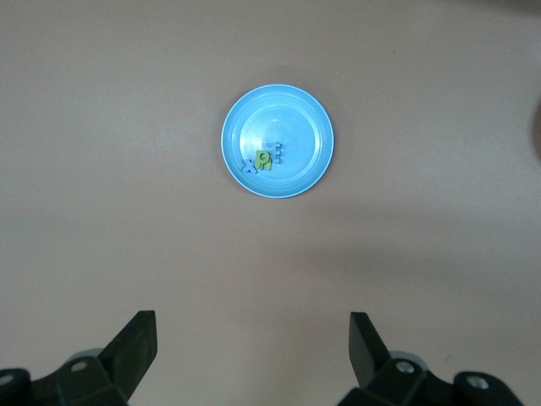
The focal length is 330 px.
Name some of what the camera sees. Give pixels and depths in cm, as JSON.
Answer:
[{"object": "blue plate", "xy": [296, 127], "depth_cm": 59.3}, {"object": "green letter", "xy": [264, 160], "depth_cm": 59.8}]

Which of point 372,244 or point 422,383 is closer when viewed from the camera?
point 422,383

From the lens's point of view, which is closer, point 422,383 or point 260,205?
point 422,383

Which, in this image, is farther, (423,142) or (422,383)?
(423,142)

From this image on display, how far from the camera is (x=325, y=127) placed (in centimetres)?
58.2

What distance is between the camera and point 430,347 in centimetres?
65.0

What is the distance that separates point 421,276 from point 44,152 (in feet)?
2.469

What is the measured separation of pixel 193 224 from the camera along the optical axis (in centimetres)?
62.1

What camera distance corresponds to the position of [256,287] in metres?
0.636

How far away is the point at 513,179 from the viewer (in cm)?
61.1

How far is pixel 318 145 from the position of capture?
593 mm

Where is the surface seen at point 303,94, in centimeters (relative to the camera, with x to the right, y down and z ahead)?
(5.4, -19.7, 57.3)

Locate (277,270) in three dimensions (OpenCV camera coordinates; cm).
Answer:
(0.9, 12.2, 63.2)

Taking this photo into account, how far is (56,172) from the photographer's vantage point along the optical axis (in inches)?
24.01

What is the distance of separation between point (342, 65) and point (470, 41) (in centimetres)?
23.2

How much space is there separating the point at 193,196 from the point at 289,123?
0.224 m

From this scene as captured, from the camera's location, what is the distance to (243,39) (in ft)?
1.907

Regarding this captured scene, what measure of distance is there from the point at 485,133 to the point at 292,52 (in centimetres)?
38.4
